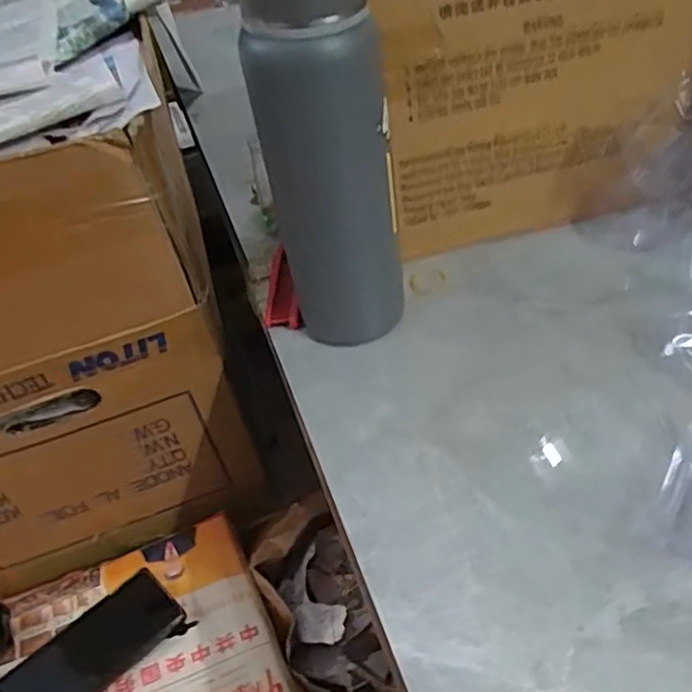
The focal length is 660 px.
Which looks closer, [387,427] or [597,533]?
[597,533]

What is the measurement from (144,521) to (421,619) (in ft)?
1.58

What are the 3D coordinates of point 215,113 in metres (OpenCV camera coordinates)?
(-0.156, -0.279, 0.849)

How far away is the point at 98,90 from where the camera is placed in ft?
1.76

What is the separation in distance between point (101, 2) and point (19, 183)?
28.7cm

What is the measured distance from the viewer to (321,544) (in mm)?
715

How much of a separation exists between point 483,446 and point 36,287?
14.20 inches

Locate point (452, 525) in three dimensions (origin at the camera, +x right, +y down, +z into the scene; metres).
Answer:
(0.063, 0.106, 0.374)

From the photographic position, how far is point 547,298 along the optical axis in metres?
0.52

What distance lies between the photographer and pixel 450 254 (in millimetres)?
572

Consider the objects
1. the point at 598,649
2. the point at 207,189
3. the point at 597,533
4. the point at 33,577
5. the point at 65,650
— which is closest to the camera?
the point at 598,649

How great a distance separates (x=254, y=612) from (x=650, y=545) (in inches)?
16.55

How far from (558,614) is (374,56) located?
32.6 cm

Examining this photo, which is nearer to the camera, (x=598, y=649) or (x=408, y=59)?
(x=598, y=649)

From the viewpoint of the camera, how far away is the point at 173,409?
2.121 feet

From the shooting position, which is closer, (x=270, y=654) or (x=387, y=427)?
(x=387, y=427)

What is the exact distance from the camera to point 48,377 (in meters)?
0.58

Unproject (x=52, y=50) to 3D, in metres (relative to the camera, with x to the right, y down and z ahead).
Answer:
(-0.251, -0.253, 0.622)

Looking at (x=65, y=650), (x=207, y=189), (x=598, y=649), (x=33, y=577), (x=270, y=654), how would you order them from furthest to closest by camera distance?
1. (x=207, y=189)
2. (x=65, y=650)
3. (x=33, y=577)
4. (x=270, y=654)
5. (x=598, y=649)

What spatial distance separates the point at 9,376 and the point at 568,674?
48.5 cm

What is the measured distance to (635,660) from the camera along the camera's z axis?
0.30m

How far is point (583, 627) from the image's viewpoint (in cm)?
31.6

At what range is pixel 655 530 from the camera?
0.35 m
